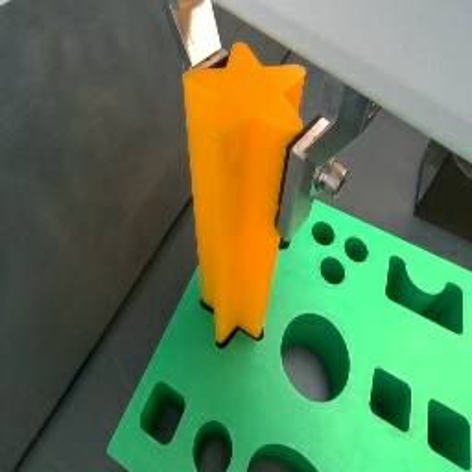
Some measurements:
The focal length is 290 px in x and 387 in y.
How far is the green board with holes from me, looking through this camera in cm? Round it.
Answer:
24 cm
